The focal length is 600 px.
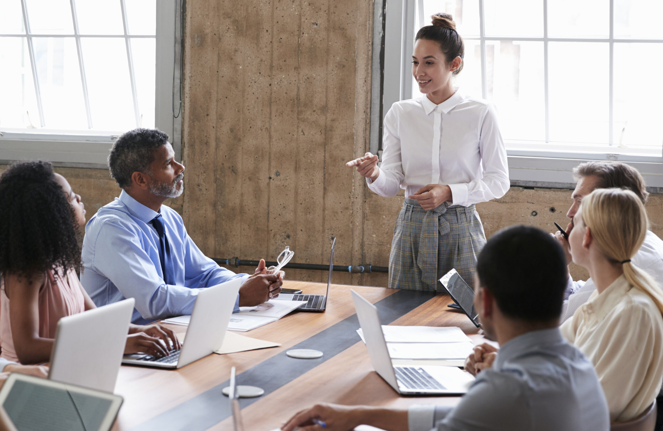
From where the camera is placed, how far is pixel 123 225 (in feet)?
7.04

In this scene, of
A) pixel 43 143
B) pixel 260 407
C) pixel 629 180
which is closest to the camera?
pixel 260 407

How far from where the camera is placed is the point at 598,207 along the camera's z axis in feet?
4.63

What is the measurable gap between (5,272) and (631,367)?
151 centimetres

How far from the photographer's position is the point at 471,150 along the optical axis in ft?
9.00

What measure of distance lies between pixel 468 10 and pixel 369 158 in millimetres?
1755

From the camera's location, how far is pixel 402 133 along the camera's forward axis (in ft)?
9.31

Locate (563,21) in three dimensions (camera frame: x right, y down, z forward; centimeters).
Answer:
(143, -120, 370)

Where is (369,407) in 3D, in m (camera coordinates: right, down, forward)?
(0.08, 0.38, 1.19)

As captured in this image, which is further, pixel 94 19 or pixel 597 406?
pixel 94 19

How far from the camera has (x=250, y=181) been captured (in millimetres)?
3980

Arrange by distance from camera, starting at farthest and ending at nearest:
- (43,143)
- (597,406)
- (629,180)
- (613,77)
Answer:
(43,143), (613,77), (629,180), (597,406)

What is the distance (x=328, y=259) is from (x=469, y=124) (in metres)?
1.52

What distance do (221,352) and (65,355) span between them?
0.64 meters

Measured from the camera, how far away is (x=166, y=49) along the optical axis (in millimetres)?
4062

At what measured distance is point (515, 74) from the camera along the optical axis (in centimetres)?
387

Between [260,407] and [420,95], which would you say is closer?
[260,407]

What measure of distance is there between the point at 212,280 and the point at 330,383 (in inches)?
47.5

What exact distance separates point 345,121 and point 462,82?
85cm

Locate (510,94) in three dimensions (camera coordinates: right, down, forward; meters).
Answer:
(1.16, -0.79, 3.90)

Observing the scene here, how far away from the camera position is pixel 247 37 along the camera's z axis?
3.90m

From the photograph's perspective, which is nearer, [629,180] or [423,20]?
[629,180]

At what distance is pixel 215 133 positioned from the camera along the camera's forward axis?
13.1 feet
